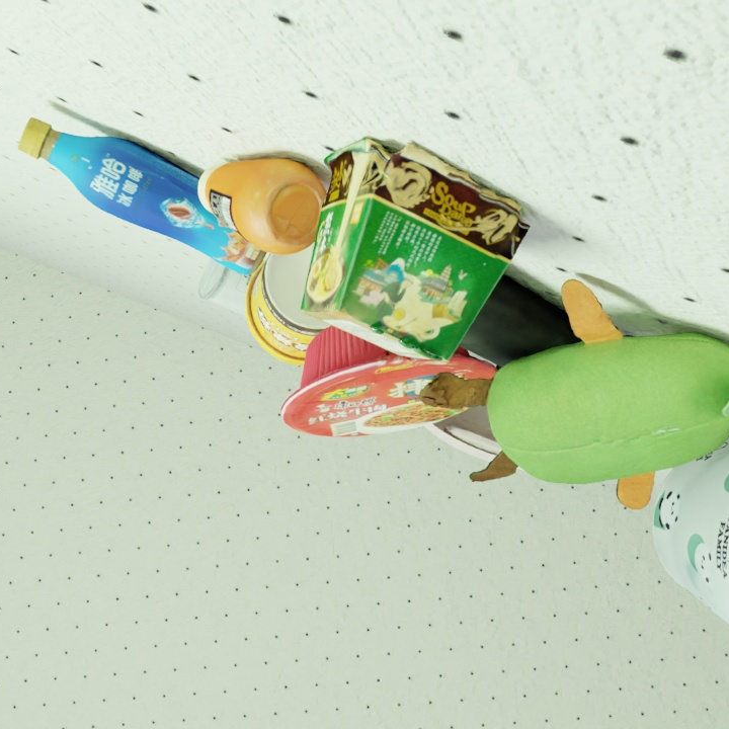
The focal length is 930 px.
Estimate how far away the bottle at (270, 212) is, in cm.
69.1
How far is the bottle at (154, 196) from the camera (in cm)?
79.6
